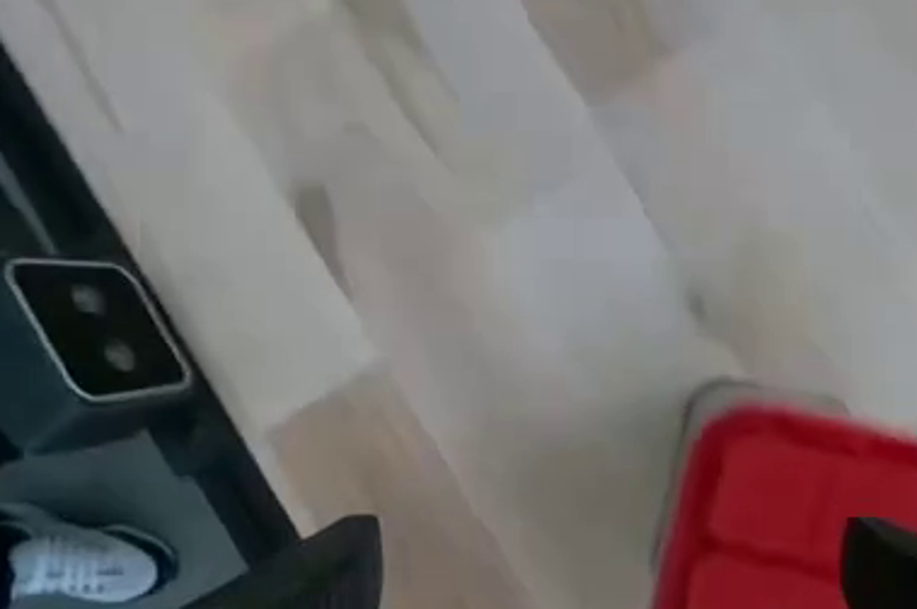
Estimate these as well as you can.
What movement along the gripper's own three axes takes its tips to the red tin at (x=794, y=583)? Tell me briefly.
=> 3.4 cm right, 2.1 cm down and 2.4 cm forward, gripper frame.
